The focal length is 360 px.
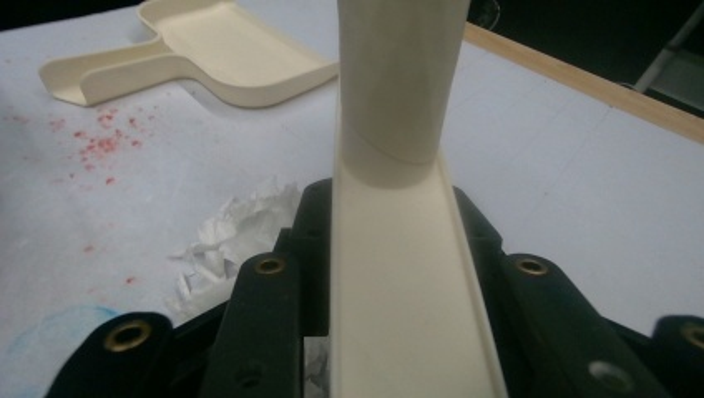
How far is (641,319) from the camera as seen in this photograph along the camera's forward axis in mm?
174

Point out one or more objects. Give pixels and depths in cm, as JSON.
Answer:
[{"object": "scraps", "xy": [233, 232], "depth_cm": 18.2}]

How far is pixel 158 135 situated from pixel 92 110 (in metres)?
0.054

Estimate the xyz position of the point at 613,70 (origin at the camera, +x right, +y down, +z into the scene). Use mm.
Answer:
(971, -476, 1327)

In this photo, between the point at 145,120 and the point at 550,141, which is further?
the point at 550,141

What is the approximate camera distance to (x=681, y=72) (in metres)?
1.189

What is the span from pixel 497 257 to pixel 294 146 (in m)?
0.176

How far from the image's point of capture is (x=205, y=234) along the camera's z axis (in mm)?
181

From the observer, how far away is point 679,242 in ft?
0.690

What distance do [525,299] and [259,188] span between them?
0.167m

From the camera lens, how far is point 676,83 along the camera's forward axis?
1.210 metres

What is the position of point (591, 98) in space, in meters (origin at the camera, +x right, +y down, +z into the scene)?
(0.210, -0.088, 0.313)

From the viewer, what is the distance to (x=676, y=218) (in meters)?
0.224

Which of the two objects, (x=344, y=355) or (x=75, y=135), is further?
(x=75, y=135)

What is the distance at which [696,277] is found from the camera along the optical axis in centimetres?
19.4

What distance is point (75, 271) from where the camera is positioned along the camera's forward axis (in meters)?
0.162

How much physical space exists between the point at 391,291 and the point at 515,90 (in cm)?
29.4

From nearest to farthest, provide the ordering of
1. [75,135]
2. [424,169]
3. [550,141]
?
[424,169], [75,135], [550,141]
